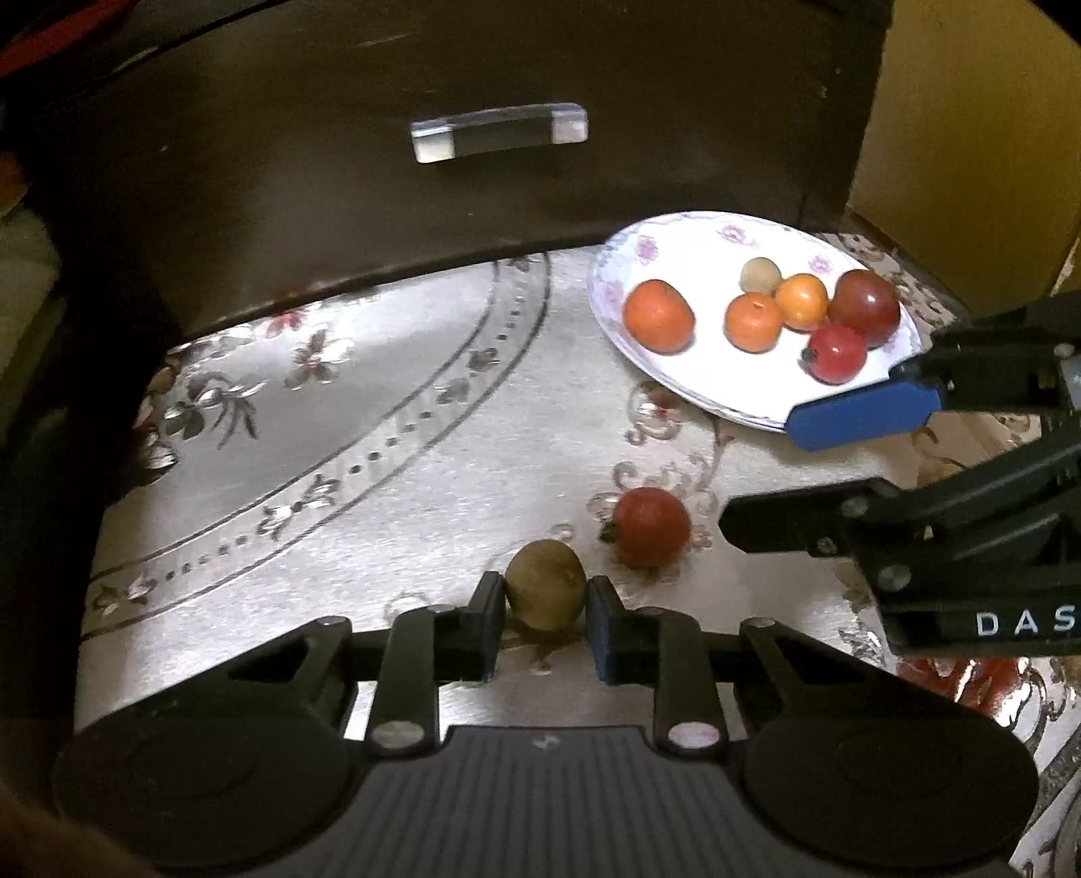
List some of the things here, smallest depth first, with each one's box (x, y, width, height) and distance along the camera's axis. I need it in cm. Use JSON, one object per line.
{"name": "red tomato", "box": [611, 486, 80, 81], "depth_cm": 16.9}
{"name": "dark red tomato", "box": [828, 269, 73, 79], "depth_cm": 20.7}
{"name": "dark red tomato", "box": [801, 324, 66, 61], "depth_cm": 20.7}
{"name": "orange cherry tomato", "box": [624, 280, 71, 74], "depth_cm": 21.5}
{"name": "orange cherry tomato", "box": [724, 292, 60, 61], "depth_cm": 22.2}
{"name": "orange cherry tomato", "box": [774, 273, 56, 59], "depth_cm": 22.7}
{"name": "small beige ball", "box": [740, 257, 43, 38], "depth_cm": 24.8}
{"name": "white floral plate", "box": [588, 211, 332, 221], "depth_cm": 27.5}

